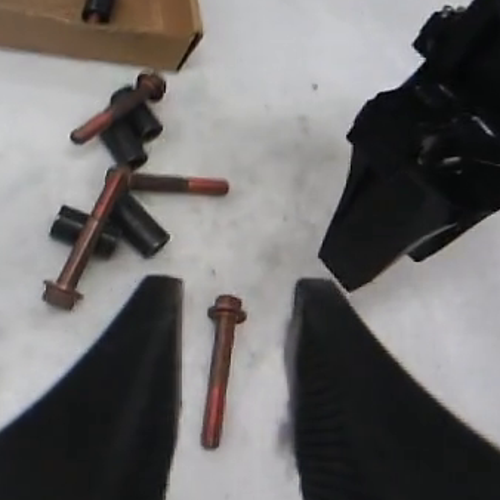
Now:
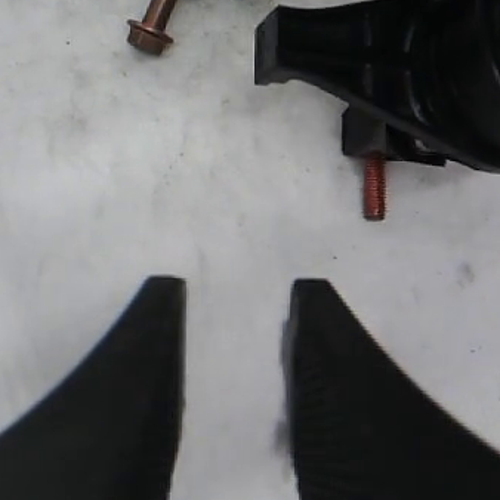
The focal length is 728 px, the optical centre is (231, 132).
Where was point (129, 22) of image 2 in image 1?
[45, 282]
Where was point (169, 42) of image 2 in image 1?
[79, 298]
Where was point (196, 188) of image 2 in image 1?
hidden
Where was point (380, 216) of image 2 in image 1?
hidden
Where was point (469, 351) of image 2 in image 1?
out of view
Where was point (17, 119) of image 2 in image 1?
out of view
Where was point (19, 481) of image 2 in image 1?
on the gripper
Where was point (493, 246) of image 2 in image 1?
hidden
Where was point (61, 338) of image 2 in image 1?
out of view
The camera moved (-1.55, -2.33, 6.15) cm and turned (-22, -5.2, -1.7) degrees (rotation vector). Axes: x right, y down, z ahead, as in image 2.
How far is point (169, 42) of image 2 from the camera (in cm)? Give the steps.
In image 1: (79, 298)
Lens distortion: small
With the camera's turn undone = (79, 298) rotated by (22, 5.2, 1.7) degrees = (148, 11)
Parallax in y = 11 − 42 = -31 px
Pixels from centre = 11 − 132 = -121 px
Depth = (focal length × move down − pixels from centre × move ahead) ÷ parallax = (728 × (-2.33) − (-121) × 6.15) ÷ (-31) = (-1696.24 − (-744.15)) ÷ (-31) = -952.09 ÷ (-31) = 30.7 cm
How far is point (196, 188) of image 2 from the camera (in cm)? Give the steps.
In image 1: hidden, so can't triangulate
Depth by eye ≈ 29.3 cm
